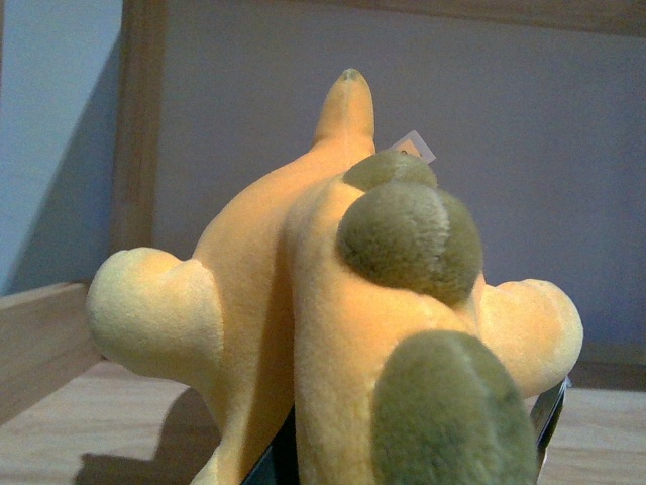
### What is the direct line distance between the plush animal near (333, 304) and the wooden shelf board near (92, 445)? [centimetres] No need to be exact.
25 centimetres

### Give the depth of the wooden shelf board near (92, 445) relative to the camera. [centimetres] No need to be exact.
23 centimetres

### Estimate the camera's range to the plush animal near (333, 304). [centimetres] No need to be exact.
6 centimetres

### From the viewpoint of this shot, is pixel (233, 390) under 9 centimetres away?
No

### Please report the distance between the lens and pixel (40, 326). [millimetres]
269 millimetres

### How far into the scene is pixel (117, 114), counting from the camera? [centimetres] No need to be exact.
40 centimetres

